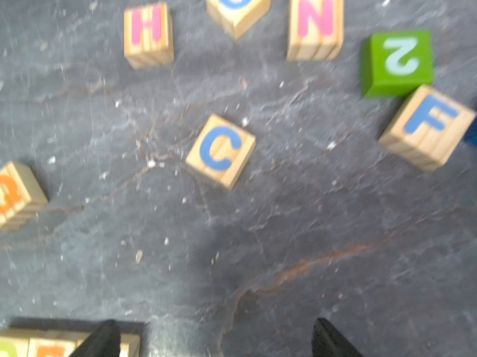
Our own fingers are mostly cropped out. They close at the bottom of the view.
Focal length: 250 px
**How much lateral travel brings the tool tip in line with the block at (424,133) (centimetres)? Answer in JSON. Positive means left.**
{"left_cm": -10.7}

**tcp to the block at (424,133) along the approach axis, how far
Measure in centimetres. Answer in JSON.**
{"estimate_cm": 6.9}

